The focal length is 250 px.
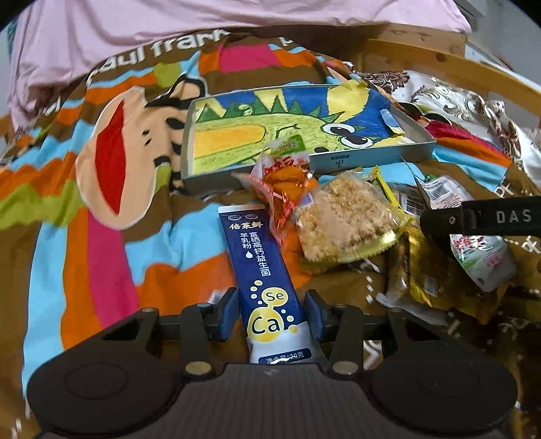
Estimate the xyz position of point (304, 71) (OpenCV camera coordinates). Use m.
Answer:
(0.075, -0.377, 0.488)

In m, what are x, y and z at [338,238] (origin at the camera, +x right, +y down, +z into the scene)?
(0.047, 0.003, 0.175)

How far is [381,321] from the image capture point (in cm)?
8.9

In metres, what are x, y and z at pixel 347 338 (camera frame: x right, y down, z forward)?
(0.025, 0.034, 0.075)

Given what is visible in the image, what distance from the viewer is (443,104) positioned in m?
0.356

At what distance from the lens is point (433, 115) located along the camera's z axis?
1.107ft

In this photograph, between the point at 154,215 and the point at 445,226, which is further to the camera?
the point at 154,215

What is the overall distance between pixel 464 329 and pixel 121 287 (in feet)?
0.849

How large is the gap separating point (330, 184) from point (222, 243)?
113 millimetres

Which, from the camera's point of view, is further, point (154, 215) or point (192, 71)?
point (192, 71)

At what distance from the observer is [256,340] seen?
0.128 meters

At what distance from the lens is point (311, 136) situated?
1.160ft

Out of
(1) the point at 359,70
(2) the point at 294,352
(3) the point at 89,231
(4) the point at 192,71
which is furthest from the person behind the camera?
(1) the point at 359,70

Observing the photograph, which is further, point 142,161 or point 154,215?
point 142,161

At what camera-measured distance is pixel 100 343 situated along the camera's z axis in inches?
2.36

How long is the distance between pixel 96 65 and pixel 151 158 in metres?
0.508

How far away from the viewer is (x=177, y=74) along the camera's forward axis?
0.417 m

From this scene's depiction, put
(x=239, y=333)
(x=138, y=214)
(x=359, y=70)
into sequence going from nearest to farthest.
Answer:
(x=239, y=333) → (x=138, y=214) → (x=359, y=70)

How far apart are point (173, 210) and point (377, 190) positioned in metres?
0.201

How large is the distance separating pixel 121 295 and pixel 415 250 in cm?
21.2

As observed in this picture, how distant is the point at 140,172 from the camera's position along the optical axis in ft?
0.951

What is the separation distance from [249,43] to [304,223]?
1.782 feet

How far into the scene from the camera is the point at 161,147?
0.319 metres
